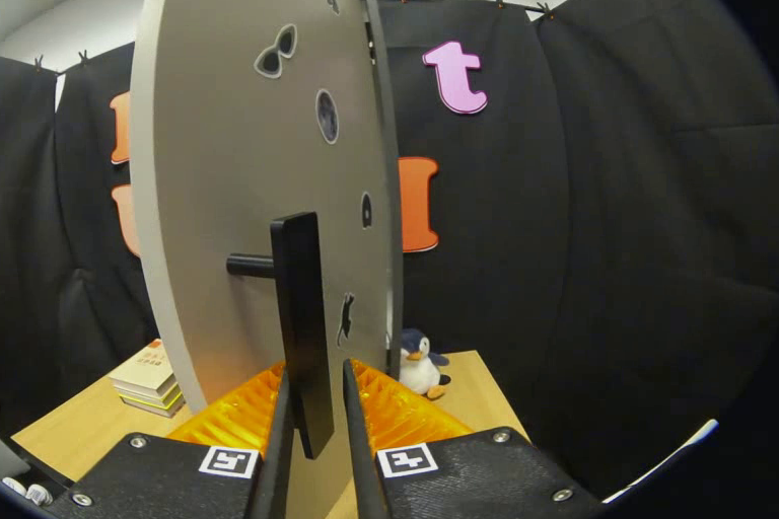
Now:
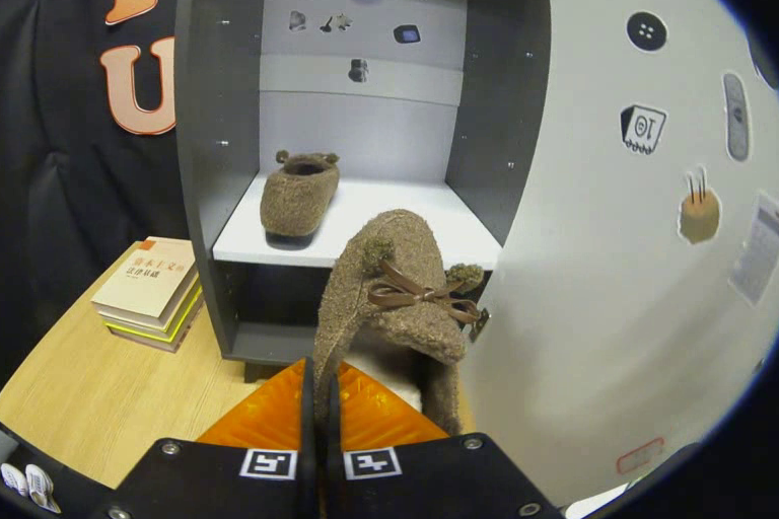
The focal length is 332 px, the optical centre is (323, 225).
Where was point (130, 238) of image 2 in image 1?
[146, 341]
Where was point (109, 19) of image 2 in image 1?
[114, 158]
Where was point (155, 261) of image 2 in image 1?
[159, 355]
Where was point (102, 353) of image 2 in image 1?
[114, 414]
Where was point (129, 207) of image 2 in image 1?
[144, 317]
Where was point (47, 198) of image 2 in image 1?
[76, 301]
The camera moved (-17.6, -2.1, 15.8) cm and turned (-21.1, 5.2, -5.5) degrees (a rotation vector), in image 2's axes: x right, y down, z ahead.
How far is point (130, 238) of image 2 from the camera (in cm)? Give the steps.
In image 1: (146, 341)
Lens distortion: too large to triangulate
Depth ~ 80.1 cm
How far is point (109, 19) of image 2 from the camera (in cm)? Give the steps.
In image 1: (114, 158)
Lens distortion: too large to triangulate
Depth ~ 51.4 cm
